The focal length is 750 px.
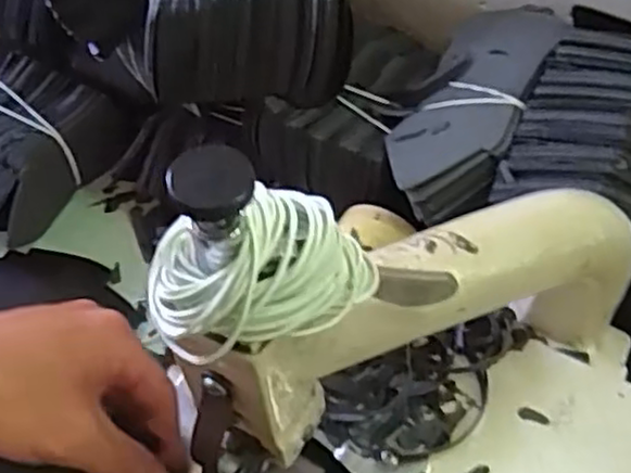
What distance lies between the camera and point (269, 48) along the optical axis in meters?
0.487

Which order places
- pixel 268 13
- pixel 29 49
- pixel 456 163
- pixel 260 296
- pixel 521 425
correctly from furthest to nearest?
1. pixel 29 49
2. pixel 268 13
3. pixel 456 163
4. pixel 521 425
5. pixel 260 296

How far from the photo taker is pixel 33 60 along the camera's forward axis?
0.646 m

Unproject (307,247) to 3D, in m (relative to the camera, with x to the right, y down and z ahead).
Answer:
(-0.002, 0.003, 0.231)

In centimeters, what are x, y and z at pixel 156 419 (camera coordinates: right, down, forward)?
(-7.5, 8.7, 35.7)

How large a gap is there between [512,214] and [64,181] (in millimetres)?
448

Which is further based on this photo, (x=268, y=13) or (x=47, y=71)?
(x=47, y=71)

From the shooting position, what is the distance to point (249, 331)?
229 millimetres

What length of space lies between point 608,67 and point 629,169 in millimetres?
62

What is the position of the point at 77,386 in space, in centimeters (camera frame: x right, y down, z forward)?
(-10.1, 6.4, 31.7)

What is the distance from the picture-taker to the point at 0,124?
0.613 m

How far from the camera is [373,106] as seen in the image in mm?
509

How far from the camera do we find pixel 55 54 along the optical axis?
644mm

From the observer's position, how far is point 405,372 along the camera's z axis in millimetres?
395

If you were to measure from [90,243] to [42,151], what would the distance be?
0.086m

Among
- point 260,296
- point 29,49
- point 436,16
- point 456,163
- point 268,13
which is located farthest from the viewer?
point 29,49

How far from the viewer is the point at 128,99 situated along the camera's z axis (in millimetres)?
626

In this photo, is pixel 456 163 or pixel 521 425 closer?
pixel 521 425

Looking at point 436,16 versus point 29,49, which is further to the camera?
point 29,49

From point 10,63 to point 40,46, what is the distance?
36 millimetres

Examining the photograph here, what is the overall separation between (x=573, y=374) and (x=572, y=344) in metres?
0.019

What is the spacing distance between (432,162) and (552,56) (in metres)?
0.091

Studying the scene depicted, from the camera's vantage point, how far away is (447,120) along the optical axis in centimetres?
45.6
